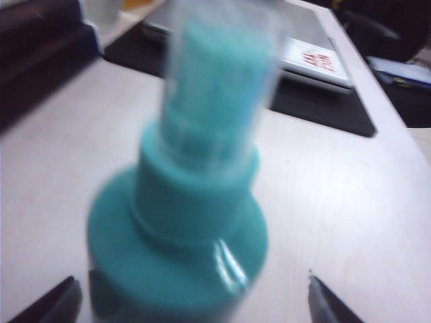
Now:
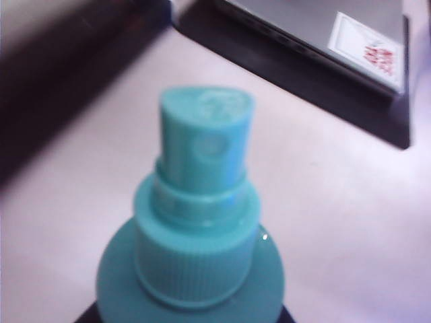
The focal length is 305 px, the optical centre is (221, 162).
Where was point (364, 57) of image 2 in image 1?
[305, 61]
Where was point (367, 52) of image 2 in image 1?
[306, 57]
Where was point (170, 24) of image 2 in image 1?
[98, 55]
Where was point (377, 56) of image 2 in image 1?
[316, 59]
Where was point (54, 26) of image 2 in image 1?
out of view
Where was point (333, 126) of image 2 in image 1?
[292, 125]
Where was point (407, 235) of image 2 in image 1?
[408, 217]
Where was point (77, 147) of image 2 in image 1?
out of view
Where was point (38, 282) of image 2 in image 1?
out of view
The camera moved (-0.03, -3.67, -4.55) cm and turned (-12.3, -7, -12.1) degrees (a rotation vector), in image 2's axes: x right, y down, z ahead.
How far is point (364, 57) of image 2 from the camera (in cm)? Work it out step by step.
Same point in image 1: (305, 61)
Lens distortion: small
Corrected for the turn = (305, 61) rotated by (12.3, 7, 12.1) degrees = (387, 3)
Shift in y = 3 − 57 = -54 px
Pixels from centre = 3 − 162 = -159 px
Depth = (focal length × move down − pixels from centre × move ahead) / shift = (305 × (-3.67) − (-159) × (-4.55)) / (-54) = (-1119.35 − 723.45) / (-54) = -1842.8 / (-54) = 34.1 cm
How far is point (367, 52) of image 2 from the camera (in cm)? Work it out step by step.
Same point in image 1: (306, 57)
Lens distortion: small
Corrected for the turn = (306, 57) rotated by (12.3, 7, 12.1) degrees = (390, -2)
Shift in y = -2 − 52 = -54 px
Pixels from centre = -2 − 162 = -164 px
Depth = (focal length × move down − pixels from centre × move ahead) / shift = (305 × (-3.67) − (-164) × (-4.55)) / (-54) = (-1119.35 − 746.2) / (-54) = -1865.55 / (-54) = 34.5 cm
